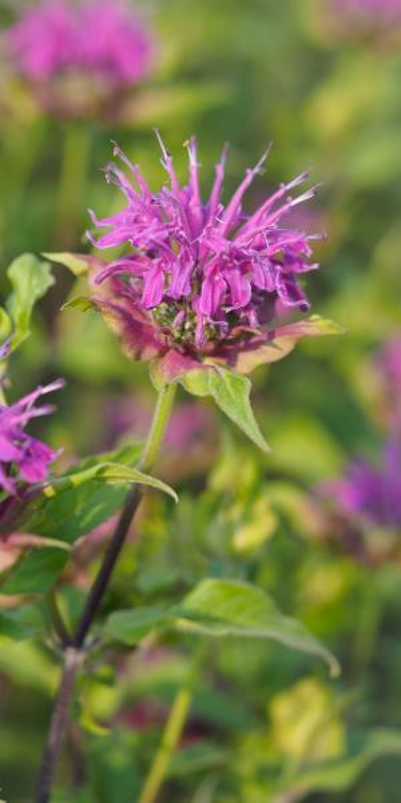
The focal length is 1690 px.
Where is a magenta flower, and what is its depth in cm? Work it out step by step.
Location: (203, 272)
Opposite edges: (91, 216), (332, 331)
Size in pixels = sqrt((332 - 91)**2 + (331 - 216)**2) = 267 px
Actual size ~ 6.0 cm
Distance = focal length * actual size / size in pixels = 1690 * 6.0 / 267 = 38.0 cm
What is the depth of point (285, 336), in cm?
37.8
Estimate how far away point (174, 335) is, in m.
0.381
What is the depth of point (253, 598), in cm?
39.0
